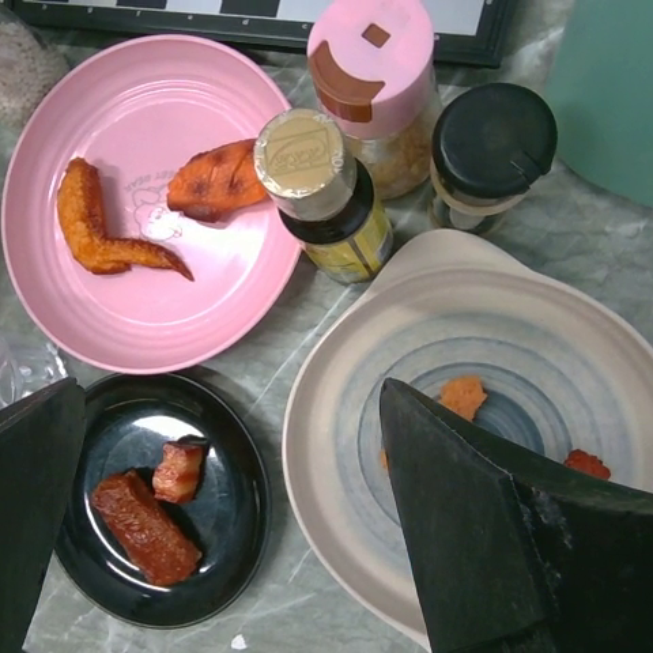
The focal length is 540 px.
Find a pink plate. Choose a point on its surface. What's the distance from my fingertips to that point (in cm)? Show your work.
Where the fingertips would meet: pixel (230, 390), depth ≈ 14.9 cm
Pink plate: pixel (144, 204), depth ≈ 33.5 cm
Ahead = object depth - fingertip depth = 33.5 - 14.9 = 18.6 cm
Right of the fingertips ≈ -6.0 cm
Down from the fingertips ≈ -9.3 cm
Distance = sqrt(ahead^2 + right^2 + down^2) = sqrt(18.6^2 + (-6.0)^2 + (-9.3)^2) = 21.6 cm
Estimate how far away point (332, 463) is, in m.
0.291
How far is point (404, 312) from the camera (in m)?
0.278
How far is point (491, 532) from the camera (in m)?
0.079
